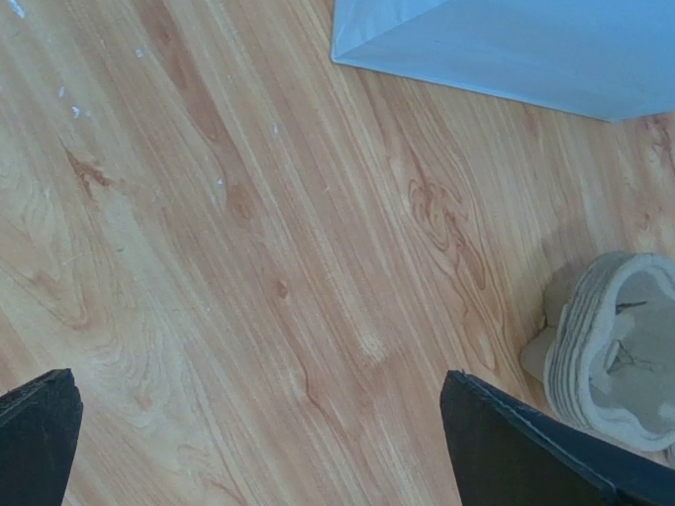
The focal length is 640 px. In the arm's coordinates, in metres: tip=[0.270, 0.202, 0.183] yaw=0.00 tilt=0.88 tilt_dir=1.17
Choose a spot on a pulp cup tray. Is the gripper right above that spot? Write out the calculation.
Pulp cup tray: at (672, 366)
Where the gripper would land: (114, 318)
Offset right in the image ≈ 0.319 m
Offset up in the image ≈ -0.041 m
Image right, in the arm's axes = (cos(yaw), sin(yaw)) = (cos(0.00), sin(0.00)) = (1.000, 0.000)
Image up, in the arm's axes = (-sin(yaw), cos(yaw)) = (0.000, 1.000)
Move = offset right × image right + offset up × image up = 0.319 × (1.000, 0.000) + (-0.041) × (0.000, 1.000) = (0.319, -0.041) m
New position = tip + move = (0.270, 0.202) + (0.319, -0.041) = (0.589, 0.161) m
Length of the move = √(0.319² + (-0.041)²) = 0.322 m
Lined up (within 0.02 m)? 0.322 ≥ 0.02, so no
